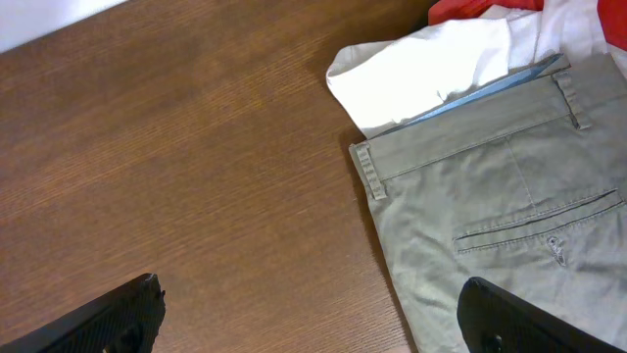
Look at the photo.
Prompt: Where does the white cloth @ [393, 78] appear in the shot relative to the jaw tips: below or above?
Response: Above.

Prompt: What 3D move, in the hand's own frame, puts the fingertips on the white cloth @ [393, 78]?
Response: 0.069 m to the right / 0.034 m up / 0.207 m forward.

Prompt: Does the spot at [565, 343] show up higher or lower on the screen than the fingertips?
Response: Lower.

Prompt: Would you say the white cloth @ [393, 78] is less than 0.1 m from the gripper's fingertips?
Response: No.

